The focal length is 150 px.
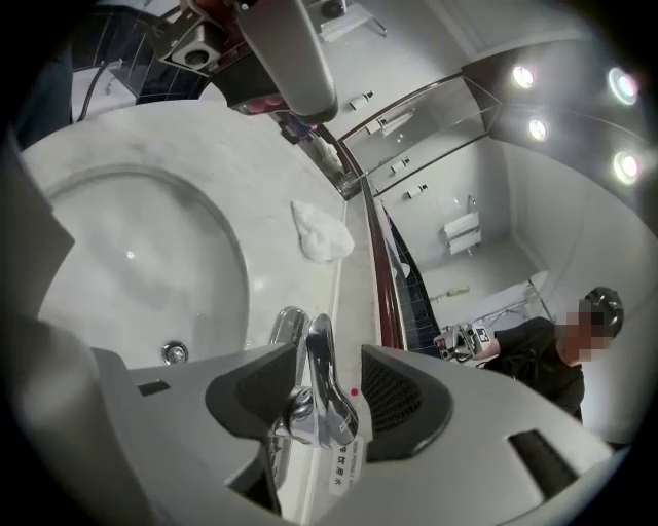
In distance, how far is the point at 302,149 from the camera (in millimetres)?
582

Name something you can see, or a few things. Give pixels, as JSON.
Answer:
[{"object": "lever", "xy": [321, 381]}]

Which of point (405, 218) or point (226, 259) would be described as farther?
point (405, 218)

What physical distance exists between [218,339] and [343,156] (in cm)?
106.9

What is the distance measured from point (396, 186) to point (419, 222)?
0.413 metres

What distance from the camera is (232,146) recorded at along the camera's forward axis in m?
0.261

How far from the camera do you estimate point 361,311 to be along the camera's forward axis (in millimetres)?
274

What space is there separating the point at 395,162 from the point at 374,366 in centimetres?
138.0

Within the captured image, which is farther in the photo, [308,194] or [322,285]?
[308,194]

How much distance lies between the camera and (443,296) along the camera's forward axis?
1.393 metres

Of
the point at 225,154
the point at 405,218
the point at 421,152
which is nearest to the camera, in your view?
the point at 225,154

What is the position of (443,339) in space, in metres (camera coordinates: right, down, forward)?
(0.317, 0.207, 0.352)

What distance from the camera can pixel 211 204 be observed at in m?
0.190

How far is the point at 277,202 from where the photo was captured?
1.028ft

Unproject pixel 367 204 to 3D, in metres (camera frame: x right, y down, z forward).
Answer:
(0.139, -0.225, 0.543)

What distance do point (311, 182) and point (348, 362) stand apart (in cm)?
53.0

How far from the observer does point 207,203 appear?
187 mm

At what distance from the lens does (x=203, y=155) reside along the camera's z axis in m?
0.195
